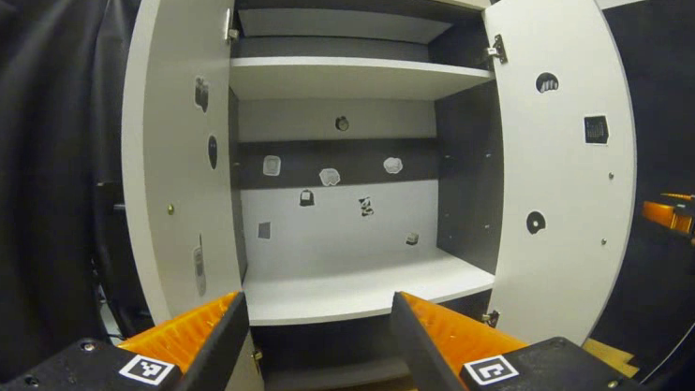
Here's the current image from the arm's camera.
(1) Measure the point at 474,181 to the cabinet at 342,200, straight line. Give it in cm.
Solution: 29.8 cm
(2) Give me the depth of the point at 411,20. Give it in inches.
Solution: 20.5 in
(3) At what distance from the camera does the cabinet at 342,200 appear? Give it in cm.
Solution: 68.7 cm
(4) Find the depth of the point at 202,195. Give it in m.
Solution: 0.245 m
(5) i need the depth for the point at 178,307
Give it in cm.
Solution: 15.6 cm
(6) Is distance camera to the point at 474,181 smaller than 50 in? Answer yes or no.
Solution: yes
